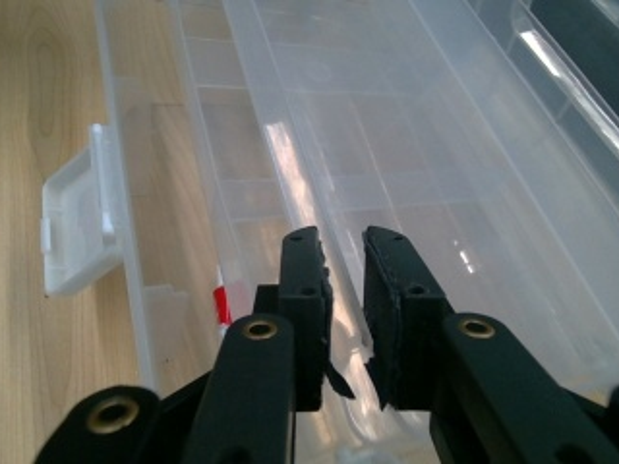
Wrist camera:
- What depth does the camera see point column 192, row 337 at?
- I'd estimate 0.257 m.
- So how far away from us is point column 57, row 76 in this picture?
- Around 0.331 m.
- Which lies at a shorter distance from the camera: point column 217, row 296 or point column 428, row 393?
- Point column 428, row 393, it seems.
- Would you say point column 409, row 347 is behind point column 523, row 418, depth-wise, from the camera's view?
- Yep
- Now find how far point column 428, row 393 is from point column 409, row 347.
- About 0.009 m.
